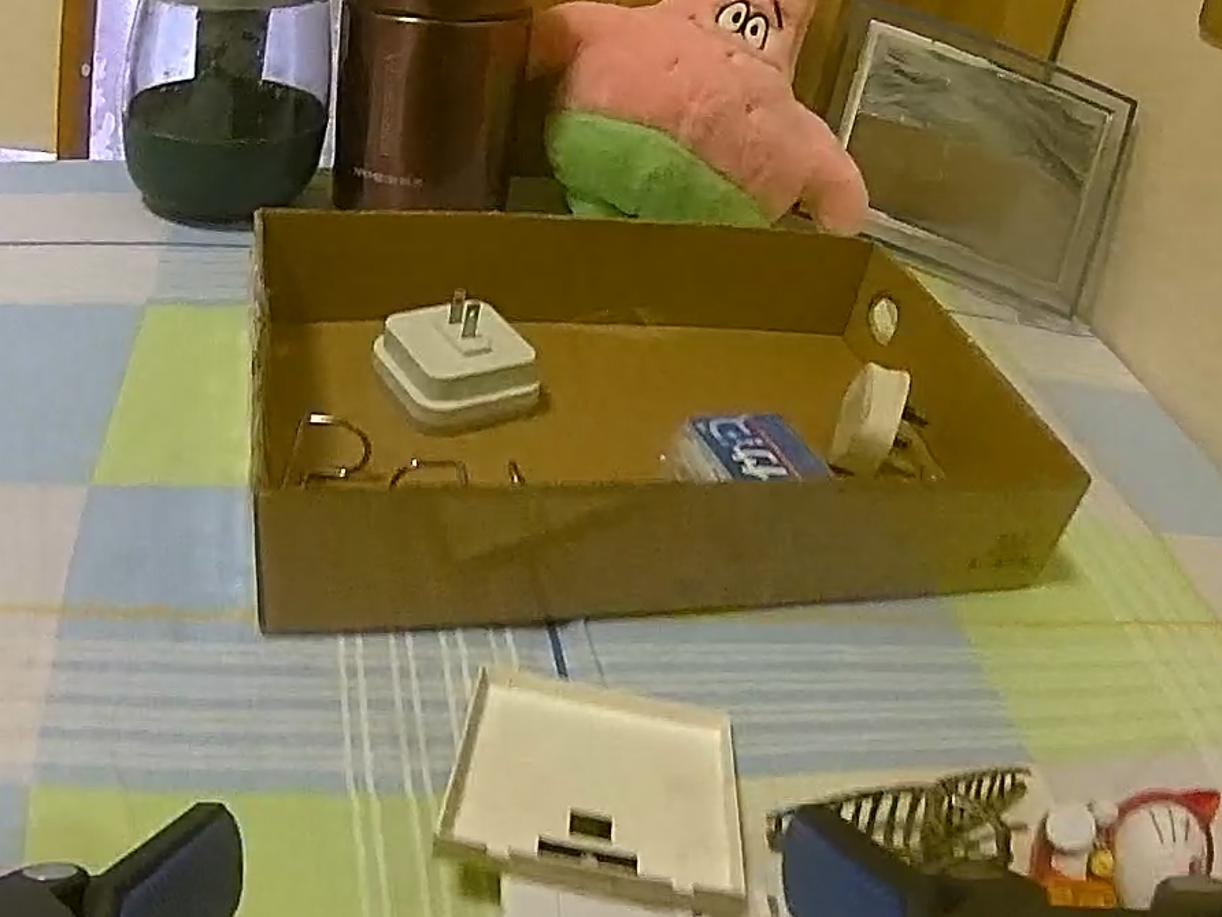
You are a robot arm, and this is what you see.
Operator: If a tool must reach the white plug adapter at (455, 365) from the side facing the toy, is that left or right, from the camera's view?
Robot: right
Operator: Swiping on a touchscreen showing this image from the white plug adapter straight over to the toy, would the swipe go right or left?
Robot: right
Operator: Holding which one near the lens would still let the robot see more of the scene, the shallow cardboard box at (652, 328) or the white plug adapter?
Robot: the white plug adapter
